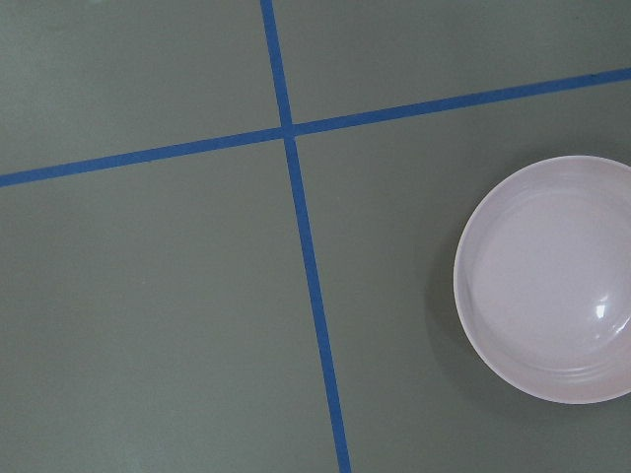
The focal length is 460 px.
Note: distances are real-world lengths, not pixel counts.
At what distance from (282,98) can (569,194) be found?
25.7 cm

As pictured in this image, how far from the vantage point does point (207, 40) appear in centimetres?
39.9

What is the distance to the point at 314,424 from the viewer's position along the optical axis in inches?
15.61

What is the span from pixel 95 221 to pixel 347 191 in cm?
22.2

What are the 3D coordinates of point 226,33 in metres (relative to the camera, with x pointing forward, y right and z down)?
(0.398, -0.078, -0.179)

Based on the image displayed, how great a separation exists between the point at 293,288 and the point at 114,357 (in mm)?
167

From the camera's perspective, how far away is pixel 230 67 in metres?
0.398

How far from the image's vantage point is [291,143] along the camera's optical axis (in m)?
0.397

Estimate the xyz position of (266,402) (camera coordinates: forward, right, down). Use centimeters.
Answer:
(39.7, -4.3, 14.2)

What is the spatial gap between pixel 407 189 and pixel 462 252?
7.1 centimetres

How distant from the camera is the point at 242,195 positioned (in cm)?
39.8

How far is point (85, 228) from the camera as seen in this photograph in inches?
15.79

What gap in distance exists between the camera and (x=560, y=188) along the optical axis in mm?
384

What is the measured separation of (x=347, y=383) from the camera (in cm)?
39.6

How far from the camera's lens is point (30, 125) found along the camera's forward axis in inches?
15.84

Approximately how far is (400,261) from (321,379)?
12.3 centimetres

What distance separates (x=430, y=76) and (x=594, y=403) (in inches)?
12.34

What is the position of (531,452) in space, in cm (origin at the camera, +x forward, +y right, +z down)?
(39.2, 18.5, 18.3)
